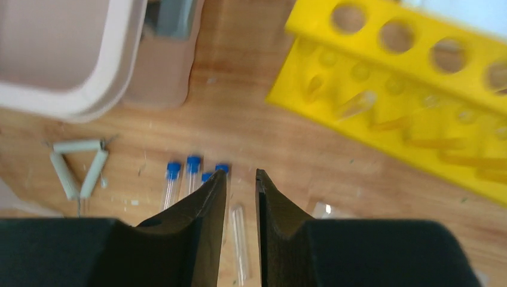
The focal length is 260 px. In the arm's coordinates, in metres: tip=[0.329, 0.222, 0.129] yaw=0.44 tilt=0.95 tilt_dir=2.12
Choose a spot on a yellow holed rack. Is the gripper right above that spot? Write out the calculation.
Yellow holed rack: at (421, 109)
Spot straight below the gripper: (260, 170)
Offset right in the picture ≈ 0.143 m
Offset up in the picture ≈ 0.055 m
Picture right, in the arm's axes = (cos(yaw), sin(yaw)) = (cos(0.44), sin(0.44)) = (0.905, 0.426)
Picture up, in the arm's axes = (-sin(yaw), cos(yaw)) = (-0.426, 0.905)
Move = offset right × picture right + offset up × picture up = 0.143 × (0.905, 0.426) + 0.055 × (-0.426, 0.905) = (0.106, 0.111) m
Target = tip + move = (0.329, 0.222) + (0.106, 0.111) = (0.435, 0.333) m
Length of the move = √(0.106² + 0.111²) = 0.153 m
Lined up (within 0.02 m)? 0.153 ≥ 0.02, so no
